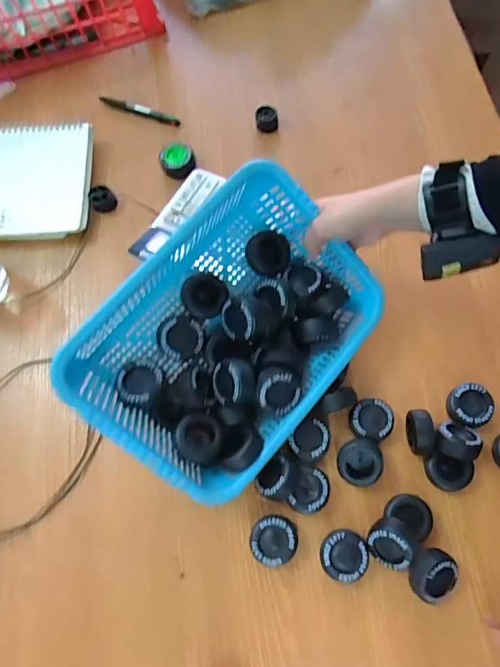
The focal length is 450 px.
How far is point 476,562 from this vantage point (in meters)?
0.445

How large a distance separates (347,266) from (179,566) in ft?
1.246

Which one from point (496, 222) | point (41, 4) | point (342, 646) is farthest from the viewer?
point (41, 4)

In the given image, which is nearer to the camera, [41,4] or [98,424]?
[98,424]

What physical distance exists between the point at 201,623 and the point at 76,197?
1.826 feet

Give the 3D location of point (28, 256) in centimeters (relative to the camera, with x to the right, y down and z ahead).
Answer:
(-30.1, -10.5, 66.0)

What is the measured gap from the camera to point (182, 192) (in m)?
0.638

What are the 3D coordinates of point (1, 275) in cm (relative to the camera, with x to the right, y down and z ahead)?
(-33.5, -7.8, 65.5)

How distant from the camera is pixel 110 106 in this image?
745 mm

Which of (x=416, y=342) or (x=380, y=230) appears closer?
(x=380, y=230)

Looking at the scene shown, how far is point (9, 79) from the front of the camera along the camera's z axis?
78.4 cm

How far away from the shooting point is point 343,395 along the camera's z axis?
0.490 m

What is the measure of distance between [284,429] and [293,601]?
0.180m

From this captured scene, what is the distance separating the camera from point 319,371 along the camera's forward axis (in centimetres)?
50.1

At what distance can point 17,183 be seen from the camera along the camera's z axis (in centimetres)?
67.5

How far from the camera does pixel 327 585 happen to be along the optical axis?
18.25 inches

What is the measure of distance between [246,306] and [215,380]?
0.283 feet

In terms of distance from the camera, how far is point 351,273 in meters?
0.506

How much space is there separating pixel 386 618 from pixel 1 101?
937 millimetres

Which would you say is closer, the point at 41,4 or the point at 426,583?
the point at 426,583

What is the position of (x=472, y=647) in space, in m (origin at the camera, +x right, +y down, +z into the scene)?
(0.227, 0.318, 0.420)

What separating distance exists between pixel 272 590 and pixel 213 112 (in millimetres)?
657

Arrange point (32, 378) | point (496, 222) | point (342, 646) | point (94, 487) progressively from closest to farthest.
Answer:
point (496, 222)
point (342, 646)
point (94, 487)
point (32, 378)
